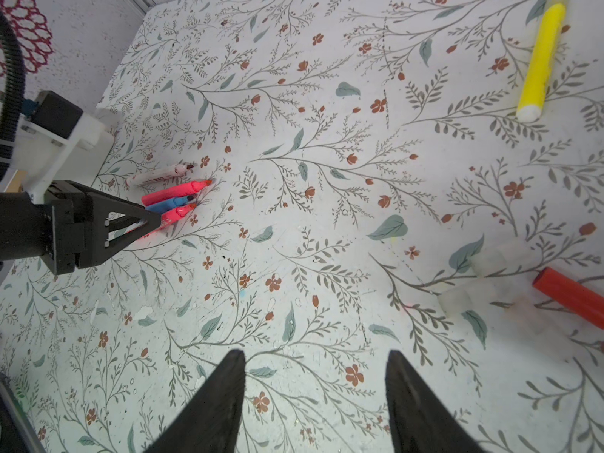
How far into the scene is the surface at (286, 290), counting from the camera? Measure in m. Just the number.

0.247

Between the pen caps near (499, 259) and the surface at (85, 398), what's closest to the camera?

pen caps near (499, 259)

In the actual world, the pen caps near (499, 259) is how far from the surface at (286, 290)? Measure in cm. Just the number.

17.5

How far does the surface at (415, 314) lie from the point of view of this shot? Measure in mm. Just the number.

193

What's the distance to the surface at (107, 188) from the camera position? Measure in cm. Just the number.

44.4

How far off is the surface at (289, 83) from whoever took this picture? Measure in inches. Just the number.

12.7

